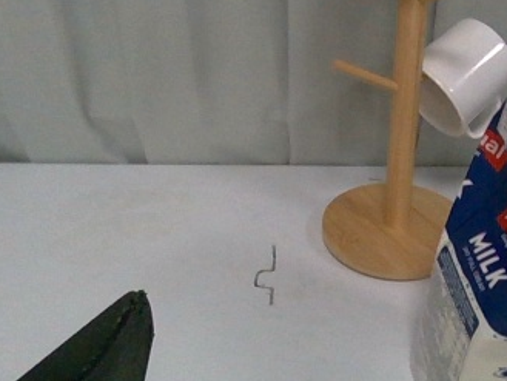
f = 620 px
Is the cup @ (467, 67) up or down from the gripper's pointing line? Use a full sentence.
To aim directly at the cup @ (467, 67), the end effector must shift, in its own frame, down.

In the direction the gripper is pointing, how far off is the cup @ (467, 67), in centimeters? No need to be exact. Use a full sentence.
Counting only the direction the gripper points, the cup @ (467, 67) is ahead of the jaw tips by 36 cm.

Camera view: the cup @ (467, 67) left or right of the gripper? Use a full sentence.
In this image, the cup @ (467, 67) sits on the gripper's right.

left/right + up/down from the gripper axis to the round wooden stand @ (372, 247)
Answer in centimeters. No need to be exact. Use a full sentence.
The sideways and vertical offset from the gripper's axis to the round wooden stand @ (372, 247) is 2 cm to the right and 24 cm down.

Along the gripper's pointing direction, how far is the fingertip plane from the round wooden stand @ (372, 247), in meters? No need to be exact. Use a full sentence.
The round wooden stand @ (372, 247) lies ahead of the gripper tips, along the gripper axis, by 0.33 m.

